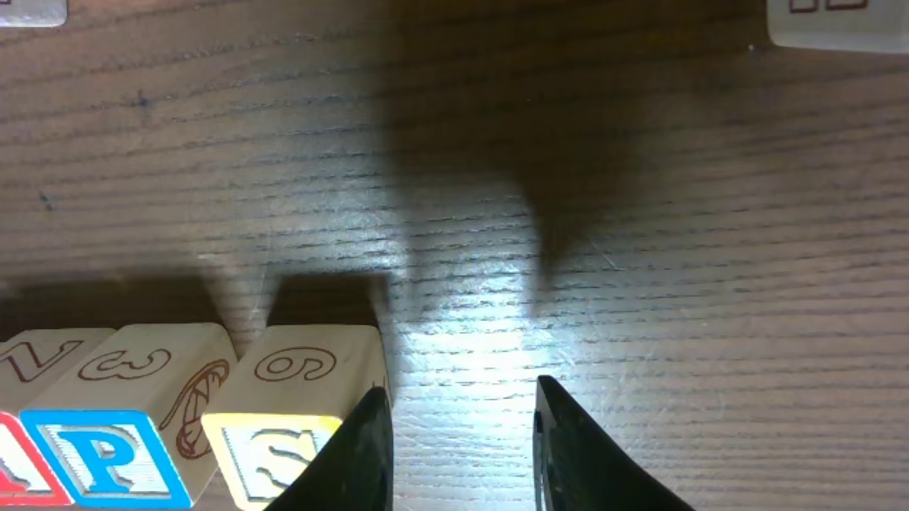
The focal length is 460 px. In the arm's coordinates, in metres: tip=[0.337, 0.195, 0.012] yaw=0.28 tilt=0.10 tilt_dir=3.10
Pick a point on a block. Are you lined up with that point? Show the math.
Block: pixel (310, 368)
Where the gripper would land: (458, 359)
Offset right in the image ≈ -0.032 m
Offset up in the image ≈ 0.006 m
Image right, in the arm's axes = (cos(yaw), sin(yaw)) = (cos(0.28), sin(0.28)) = (0.961, 0.276)
Image up, in the arm's axes = (-sin(yaw), cos(yaw)) = (-0.276, 0.961)
Move = offset right × image right + offset up × image up = -0.032 × (0.961, 0.276) + 0.006 × (-0.276, 0.961) = (-0.032, -0.003) m
New position = tip + move = (0.337, 0.195) + (-0.032, -0.003) = (0.305, 0.192) m
Length of the move = √((-0.032)² + (-0.003)²) = 0.032 m
Lined up (within 0.02 m)? 0.032 ≥ 0.02, so no
